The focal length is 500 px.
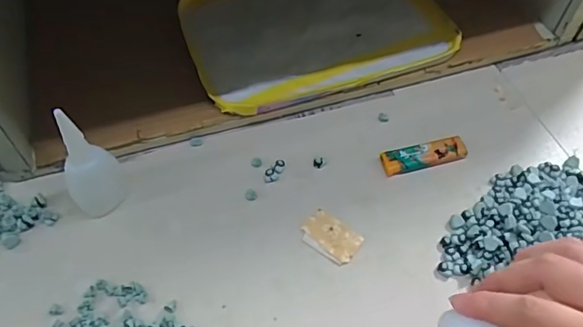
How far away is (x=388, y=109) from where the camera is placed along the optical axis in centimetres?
50.4

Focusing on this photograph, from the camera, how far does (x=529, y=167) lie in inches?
18.13

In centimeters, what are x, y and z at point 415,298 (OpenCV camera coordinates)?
(9.7, 10.6, 39.1)

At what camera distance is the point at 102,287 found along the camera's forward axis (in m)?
0.394

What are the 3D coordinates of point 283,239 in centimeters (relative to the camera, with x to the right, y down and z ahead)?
(-0.6, 6.4, 42.4)

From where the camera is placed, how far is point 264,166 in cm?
46.5

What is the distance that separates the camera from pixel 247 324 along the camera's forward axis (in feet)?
1.252

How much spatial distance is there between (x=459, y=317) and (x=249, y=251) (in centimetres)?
19.9

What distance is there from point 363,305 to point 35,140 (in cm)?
34.0

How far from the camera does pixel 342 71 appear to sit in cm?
51.7

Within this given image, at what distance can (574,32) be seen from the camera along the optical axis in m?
0.549

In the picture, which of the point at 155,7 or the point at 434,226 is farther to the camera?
the point at 155,7

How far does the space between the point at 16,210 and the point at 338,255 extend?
27.9 centimetres

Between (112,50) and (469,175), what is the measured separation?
0.406 meters

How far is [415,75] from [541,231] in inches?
7.76

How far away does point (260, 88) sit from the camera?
1.617 ft

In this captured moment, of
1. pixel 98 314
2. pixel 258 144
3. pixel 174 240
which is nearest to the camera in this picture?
pixel 98 314

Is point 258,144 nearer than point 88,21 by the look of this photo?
Yes

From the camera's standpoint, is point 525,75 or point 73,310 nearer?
point 73,310

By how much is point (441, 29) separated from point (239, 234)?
0.313m

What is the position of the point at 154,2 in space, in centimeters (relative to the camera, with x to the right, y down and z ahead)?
(-16.2, -19.0, 59.3)

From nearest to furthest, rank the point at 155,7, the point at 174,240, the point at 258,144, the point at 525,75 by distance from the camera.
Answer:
the point at 174,240
the point at 258,144
the point at 525,75
the point at 155,7

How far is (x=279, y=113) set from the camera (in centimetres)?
48.7
